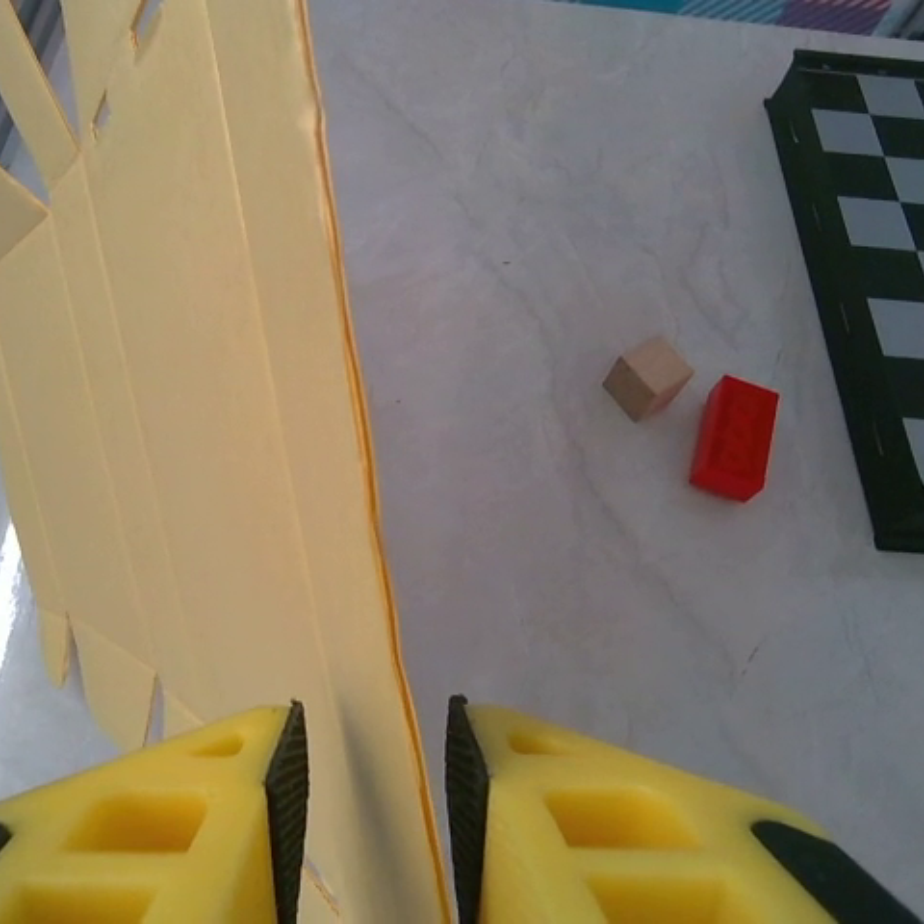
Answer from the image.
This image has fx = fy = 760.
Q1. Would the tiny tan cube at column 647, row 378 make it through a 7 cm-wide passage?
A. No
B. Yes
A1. B. Yes

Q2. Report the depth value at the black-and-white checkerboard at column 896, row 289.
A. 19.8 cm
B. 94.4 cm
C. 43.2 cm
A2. C. 43.2 cm

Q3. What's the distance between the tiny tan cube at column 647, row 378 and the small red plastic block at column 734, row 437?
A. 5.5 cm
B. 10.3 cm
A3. A. 5.5 cm

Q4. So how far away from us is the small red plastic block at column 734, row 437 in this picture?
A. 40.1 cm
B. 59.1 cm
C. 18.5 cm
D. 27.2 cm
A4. A. 40.1 cm

